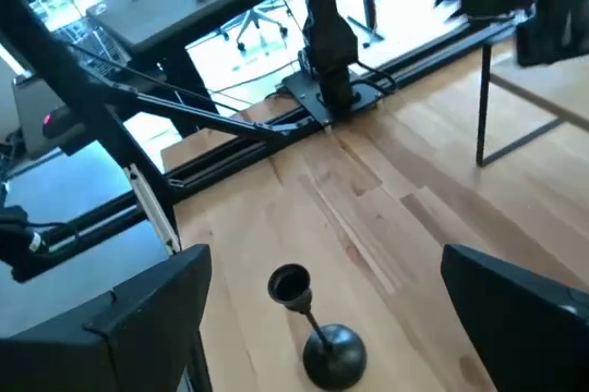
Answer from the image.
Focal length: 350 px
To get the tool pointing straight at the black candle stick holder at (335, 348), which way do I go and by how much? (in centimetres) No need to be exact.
The alignment correction needed for the black candle stick holder at (335, 348) in the gripper frame is 3 cm right and 22 cm down.

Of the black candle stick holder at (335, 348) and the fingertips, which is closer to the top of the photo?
The fingertips are closer to the top edge than the black candle stick holder at (335, 348).

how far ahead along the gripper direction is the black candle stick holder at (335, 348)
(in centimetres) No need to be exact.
The axial distance from the jaws to the black candle stick holder at (335, 348) is 19 cm.

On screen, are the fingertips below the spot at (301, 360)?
No.

